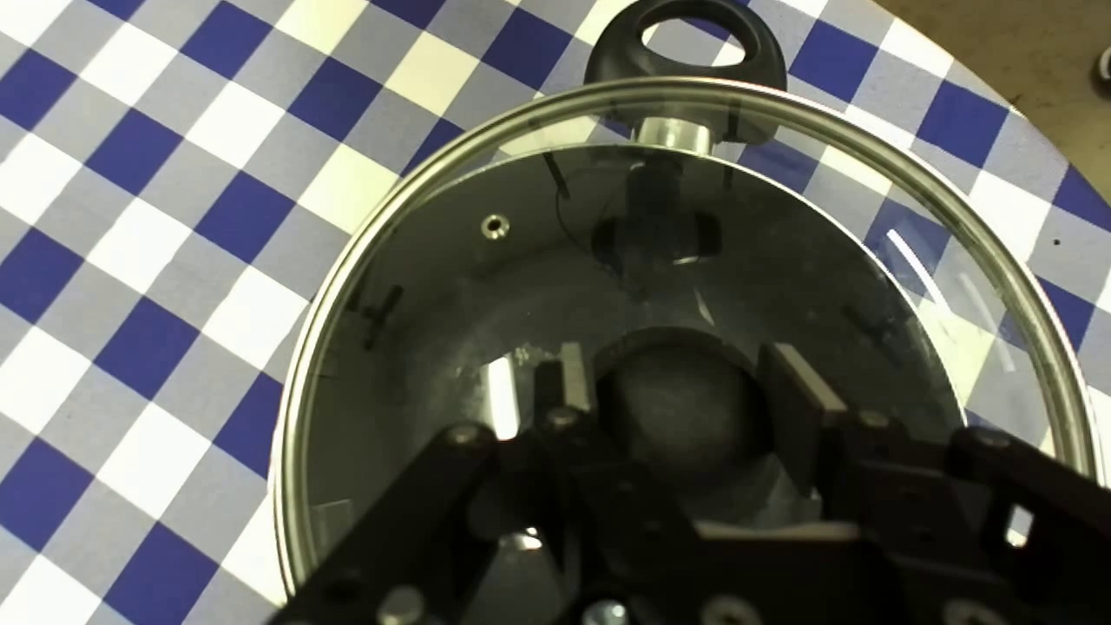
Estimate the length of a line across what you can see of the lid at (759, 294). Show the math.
Real span ≈ 22.5 cm
Edges: (293, 355), (1018, 261)
Apparent span = sqrt((1018 - 293)^2 + (355 - 261)^2) = 731 px
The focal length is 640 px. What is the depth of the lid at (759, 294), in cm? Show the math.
Distance = focal length * real span / apparent span = 640 * 22.5 / 731 = 19.7 cm
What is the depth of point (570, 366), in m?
0.15
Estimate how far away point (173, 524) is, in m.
0.32
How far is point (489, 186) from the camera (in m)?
0.22
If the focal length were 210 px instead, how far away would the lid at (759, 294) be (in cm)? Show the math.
Distance = focal length * real span / apparent span = 210 * 22.5 / 731 = 6.5 cm
